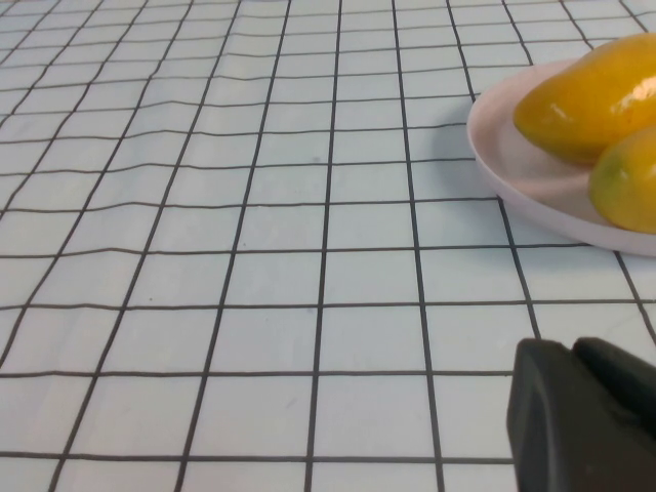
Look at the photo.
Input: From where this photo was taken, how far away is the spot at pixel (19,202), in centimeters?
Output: 38.1 cm
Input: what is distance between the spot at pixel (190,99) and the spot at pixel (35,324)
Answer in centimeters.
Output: 21.9 cm
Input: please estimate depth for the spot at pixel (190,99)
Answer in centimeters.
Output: 45.9 cm
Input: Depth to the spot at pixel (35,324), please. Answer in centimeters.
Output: 30.3 cm
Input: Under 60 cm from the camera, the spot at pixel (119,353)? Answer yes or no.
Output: yes
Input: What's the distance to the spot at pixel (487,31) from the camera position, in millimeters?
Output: 505 mm
